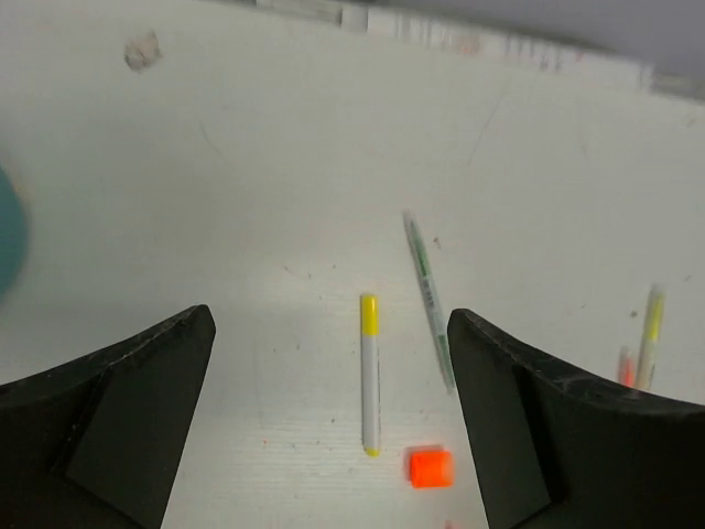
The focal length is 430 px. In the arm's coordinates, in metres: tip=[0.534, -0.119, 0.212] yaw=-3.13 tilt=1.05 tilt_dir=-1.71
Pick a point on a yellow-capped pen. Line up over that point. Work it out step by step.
Yellow-capped pen: pixel (368, 302)
Spot straight below the gripper: (275, 324)
Gap right in the image ≈ 0.071 m
Gap up in the image ≈ 0.017 m
Image right, in the arm's axes = (cos(yaw), sin(yaw)) = (cos(-3.13), sin(-3.13)) = (-1.000, -0.012)
Image up, in the arm's axes = (-sin(yaw), cos(yaw)) = (0.012, -1.000)
Move = gap right × image right + gap up × image up = 0.071 × (-1.000, -0.012) + 0.017 × (0.012, -1.000) = (-0.071, -0.018) m
Goal = tip + move = (0.534, -0.119) + (-0.071, -0.018) = (0.463, -0.137) m
Distance to move = √((-0.071)² + (-0.018)²) = 0.073 m
Lined up already (within 0.02 m)? 0.073 ≥ 0.02, so no
